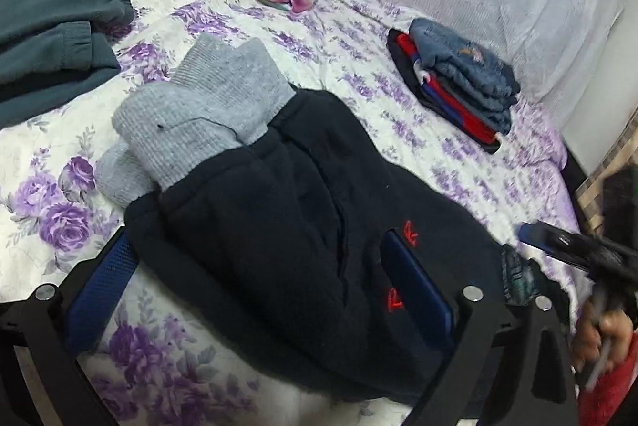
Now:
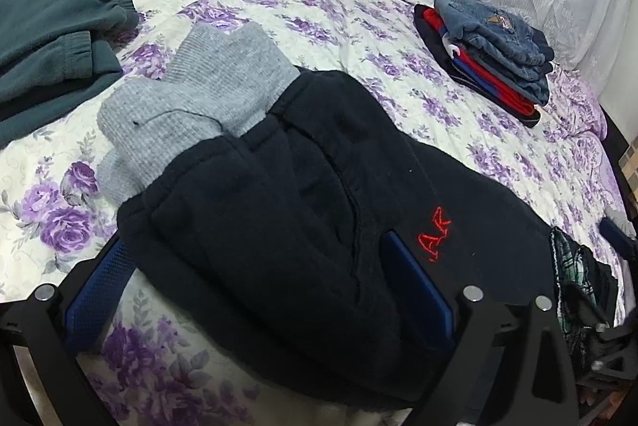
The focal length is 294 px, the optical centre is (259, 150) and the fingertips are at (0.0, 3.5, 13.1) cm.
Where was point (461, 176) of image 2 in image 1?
[425, 195]
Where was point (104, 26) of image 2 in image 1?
[103, 18]
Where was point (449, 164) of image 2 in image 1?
[415, 183]
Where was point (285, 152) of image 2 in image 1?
[287, 163]
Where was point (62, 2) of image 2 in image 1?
out of view
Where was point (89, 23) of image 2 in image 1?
[90, 13]
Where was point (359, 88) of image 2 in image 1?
[345, 109]
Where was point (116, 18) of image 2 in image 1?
[114, 12]
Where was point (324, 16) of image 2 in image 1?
[307, 33]
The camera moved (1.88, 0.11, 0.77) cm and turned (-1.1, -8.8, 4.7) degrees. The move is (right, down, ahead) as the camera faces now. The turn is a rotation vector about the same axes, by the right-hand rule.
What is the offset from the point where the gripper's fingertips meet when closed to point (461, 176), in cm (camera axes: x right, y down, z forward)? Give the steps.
Match in image 1: (425, 195)
Lens distortion: too large to triangulate
Estimated depth ≈ 14.8 cm
Right of the camera ≈ 12.4 cm
Down from the camera ≈ 1.6 cm
From the fingertips = (right, down, depth) - fingertips = (12.4, 1.6, 14.8) - (0.0, 3.5, 13.1) = (12.4, -1.9, 1.7) cm
Would closing now pinch that exact spot? no
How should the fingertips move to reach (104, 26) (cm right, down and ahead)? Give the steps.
Match in image 1: (103, 18)
Lens distortion: large, but it mostly cancels out here
Corrected for the turn = (103, 18) rotated by (1.1, 8.8, -4.7) degrees = (146, 31)
Parallax in x = 146 - 104 = 42 px
Pixels from centre = 146 - 259 = -113 px
Depth = (focal length × move right - pixels from centre × move ahead) / parallax = (294 × 1.88 - (-113) × 0.77) / 42 = (552.72 - (-87.01)) / 42 = 639.73 / 42 = 15.2 cm
Right of the camera ≈ -9.6 cm
Down from the camera ≈ -7.7 cm
From the fingertips = (right, down, depth) - fingertips = (-9.6, -7.7, 15.2) - (0.0, 3.5, 13.1) = (-9.6, -11.2, 2.1) cm
Would closing now pinch that exact spot? no
